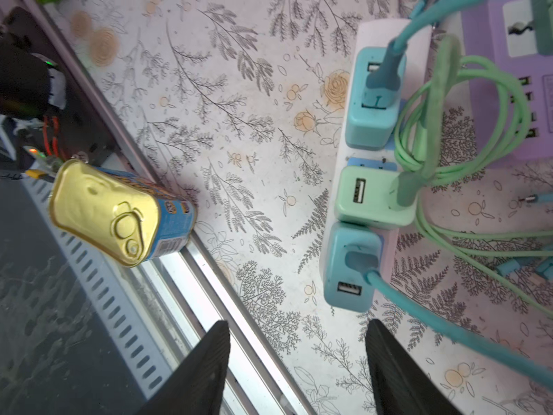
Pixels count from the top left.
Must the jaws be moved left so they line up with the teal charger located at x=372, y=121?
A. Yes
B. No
B.

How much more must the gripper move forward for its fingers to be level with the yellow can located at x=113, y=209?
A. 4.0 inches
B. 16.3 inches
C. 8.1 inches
A.

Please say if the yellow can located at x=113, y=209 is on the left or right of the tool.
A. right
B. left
B.

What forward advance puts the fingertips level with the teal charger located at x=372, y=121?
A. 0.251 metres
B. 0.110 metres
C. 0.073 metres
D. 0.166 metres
C.

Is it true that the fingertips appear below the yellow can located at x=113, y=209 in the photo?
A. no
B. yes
B.

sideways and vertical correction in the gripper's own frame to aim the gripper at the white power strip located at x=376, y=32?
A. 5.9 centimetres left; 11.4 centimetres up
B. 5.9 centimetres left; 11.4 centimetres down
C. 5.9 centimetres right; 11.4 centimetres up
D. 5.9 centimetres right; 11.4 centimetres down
C.

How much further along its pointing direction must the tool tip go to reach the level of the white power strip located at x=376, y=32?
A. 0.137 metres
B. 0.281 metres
A.

